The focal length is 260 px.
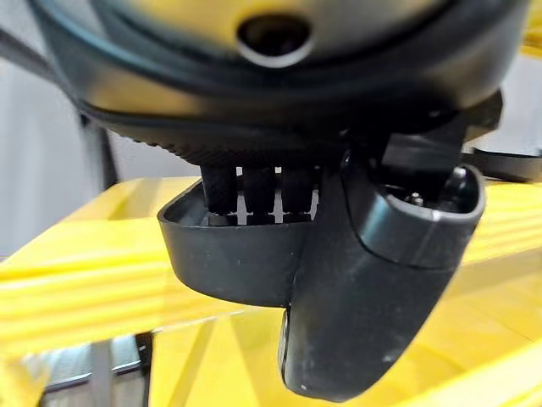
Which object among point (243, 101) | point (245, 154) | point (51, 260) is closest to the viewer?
point (243, 101)

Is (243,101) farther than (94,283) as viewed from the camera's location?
No

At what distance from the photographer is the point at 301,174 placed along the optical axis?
93 millimetres

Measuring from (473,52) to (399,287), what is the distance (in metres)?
0.06

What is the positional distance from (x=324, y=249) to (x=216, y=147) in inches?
1.72

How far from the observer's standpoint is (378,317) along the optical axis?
0.243 ft

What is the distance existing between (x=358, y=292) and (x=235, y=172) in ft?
0.21

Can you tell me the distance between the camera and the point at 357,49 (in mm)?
49

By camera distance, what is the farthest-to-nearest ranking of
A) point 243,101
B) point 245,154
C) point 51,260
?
point 51,260 → point 245,154 → point 243,101

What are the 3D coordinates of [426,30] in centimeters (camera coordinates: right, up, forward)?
(2.5, 3.2, 4.5)

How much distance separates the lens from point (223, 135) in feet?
0.21

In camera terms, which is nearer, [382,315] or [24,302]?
[382,315]

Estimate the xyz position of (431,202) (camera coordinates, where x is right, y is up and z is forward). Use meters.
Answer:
(0.040, 0.003, 0.069)

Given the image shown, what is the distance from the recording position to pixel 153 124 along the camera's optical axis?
0.06 meters

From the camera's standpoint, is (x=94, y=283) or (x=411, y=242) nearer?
(x=411, y=242)

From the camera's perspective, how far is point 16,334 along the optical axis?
114 millimetres

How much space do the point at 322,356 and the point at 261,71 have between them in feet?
0.27

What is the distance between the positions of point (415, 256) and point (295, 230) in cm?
3.5

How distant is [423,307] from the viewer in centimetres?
7.1

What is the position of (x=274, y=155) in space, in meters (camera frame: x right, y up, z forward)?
(-0.003, 0.018, 0.079)

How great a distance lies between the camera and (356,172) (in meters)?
0.07

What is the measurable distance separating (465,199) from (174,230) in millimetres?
88

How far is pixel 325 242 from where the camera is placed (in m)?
0.08
